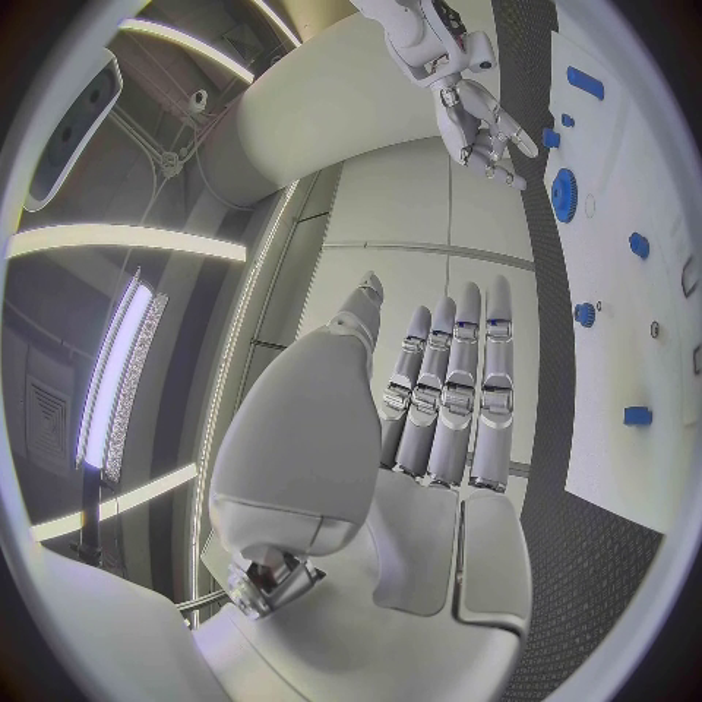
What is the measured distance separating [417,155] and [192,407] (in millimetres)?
2471

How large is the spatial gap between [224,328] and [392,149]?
1752 millimetres

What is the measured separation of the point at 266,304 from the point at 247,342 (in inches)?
13.85

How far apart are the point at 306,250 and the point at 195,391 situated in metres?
1.465

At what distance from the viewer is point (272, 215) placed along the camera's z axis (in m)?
1.566

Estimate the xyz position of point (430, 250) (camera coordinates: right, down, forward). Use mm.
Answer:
(411, -451, 971)

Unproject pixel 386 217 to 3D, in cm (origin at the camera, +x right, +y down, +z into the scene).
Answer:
(20.0, -68.7, 111.5)

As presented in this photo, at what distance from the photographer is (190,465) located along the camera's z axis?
1244 millimetres

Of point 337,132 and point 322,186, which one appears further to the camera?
point 322,186

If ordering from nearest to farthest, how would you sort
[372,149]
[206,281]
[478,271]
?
[478,271] → [372,149] → [206,281]

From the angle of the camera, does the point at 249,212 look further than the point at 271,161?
Yes

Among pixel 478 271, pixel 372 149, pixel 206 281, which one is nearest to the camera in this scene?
pixel 478 271

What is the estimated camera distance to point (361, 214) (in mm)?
1198

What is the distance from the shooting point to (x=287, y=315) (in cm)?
167.4

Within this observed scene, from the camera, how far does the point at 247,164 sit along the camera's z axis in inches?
46.78

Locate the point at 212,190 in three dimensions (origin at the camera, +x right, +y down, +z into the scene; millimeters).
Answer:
(-1346, -1246, 1347)

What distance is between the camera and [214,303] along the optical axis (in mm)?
1590

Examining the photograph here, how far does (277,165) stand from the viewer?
1.249m

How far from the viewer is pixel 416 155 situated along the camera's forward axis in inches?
43.14

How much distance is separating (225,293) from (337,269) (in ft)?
3.608

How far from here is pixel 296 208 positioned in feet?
6.174

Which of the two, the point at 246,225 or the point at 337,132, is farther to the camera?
the point at 246,225

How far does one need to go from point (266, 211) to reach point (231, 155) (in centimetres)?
54.8
